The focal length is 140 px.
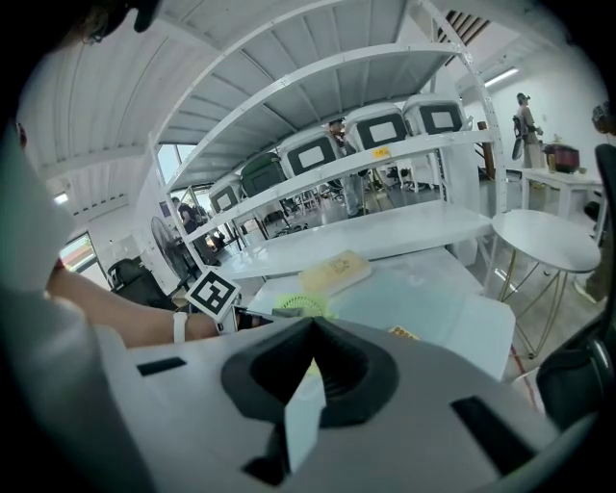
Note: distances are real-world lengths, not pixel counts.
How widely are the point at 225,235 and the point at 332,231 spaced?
14.507ft

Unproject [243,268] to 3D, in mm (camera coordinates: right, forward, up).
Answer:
(-490, 959, -164)

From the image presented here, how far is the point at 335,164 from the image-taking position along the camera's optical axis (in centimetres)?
51.1

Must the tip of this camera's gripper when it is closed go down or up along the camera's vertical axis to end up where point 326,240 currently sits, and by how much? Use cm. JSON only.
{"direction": "up", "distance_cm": 8.3}

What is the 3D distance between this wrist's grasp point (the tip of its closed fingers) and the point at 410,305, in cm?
31.2

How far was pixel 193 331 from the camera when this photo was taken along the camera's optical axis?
0.539 ft

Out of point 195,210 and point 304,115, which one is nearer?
point 304,115

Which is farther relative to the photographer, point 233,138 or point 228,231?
point 228,231

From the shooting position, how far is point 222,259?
140.16 inches

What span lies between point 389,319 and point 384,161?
21.23 inches

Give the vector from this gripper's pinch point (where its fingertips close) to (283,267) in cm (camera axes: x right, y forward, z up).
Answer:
(-15.6, 68.8, -7.1)

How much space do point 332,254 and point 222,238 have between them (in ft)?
14.886

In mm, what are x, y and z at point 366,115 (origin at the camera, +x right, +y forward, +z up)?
(252, 524, 612)

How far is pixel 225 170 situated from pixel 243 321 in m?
1.467

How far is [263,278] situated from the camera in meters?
1.810

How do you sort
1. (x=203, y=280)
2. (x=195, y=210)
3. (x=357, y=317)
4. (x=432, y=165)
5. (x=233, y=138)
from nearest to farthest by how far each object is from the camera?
(x=203, y=280), (x=357, y=317), (x=233, y=138), (x=432, y=165), (x=195, y=210)

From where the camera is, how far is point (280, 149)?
70.3cm

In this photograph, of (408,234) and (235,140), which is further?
(235,140)

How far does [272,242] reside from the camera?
1.317 m

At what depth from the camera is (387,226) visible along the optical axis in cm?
81.0

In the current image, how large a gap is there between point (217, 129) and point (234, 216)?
1.522 feet

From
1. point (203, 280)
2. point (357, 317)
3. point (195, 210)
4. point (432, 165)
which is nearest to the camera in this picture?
point (203, 280)

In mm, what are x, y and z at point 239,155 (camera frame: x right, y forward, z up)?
(-603, 1008, 735)

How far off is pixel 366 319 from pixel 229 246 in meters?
4.783

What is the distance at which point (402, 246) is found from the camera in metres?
0.587

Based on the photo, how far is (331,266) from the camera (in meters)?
0.505

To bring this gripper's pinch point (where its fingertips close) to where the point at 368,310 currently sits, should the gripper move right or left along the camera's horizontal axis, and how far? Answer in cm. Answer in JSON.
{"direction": "right", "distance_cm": 14.5}
